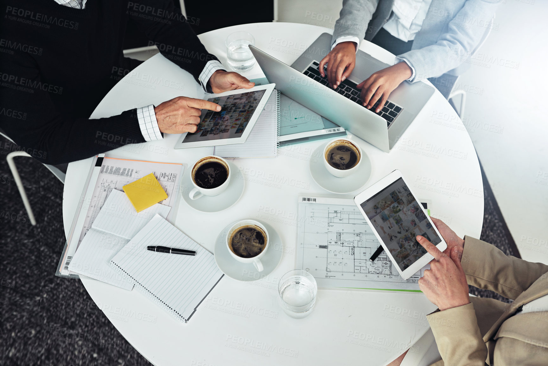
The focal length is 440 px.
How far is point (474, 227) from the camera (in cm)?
98.3
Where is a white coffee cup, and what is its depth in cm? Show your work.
Pixel: (256, 257)
Edge pixels: (240, 220), (258, 271)
Size in the image = √((258 − 240)² + (271 − 220)²) = 54 px
Real size ≈ 11.2 cm
Distance from the camera = focal length × real size / size in the image = 440 × 11.2 / 54 = 91.3 cm
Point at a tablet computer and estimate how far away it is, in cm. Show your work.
Pixel: (399, 222)
Edge pixels: (377, 182), (423, 266)
Size in the image = √((423 − 377)² + (266 − 182)²) = 96 px
Real size ≈ 19.8 cm
Distance from the camera = focal length × real size / size in the image = 440 × 19.8 / 96 = 90.8 cm
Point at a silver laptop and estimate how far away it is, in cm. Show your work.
Pixel: (347, 93)
Edge pixels: (250, 48), (412, 120)
Size in the image = √((412 − 250)² + (120 − 48)²) = 177 px
Real size ≈ 43.0 cm
Distance from the camera = focal length × real size / size in the image = 440 × 43.0 / 177 = 106.9 cm
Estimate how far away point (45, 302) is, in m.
1.494
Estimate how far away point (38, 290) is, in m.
1.512
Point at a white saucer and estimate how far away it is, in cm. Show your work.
Pixel: (245, 267)
Edge pixels: (215, 260), (282, 253)
Size in the image = √((282 − 215)² + (260 − 253)²) = 67 px
Real size ≈ 14.2 cm
Distance from the camera = focal length × real size / size in the image = 440 × 14.2 / 67 = 93.3 cm
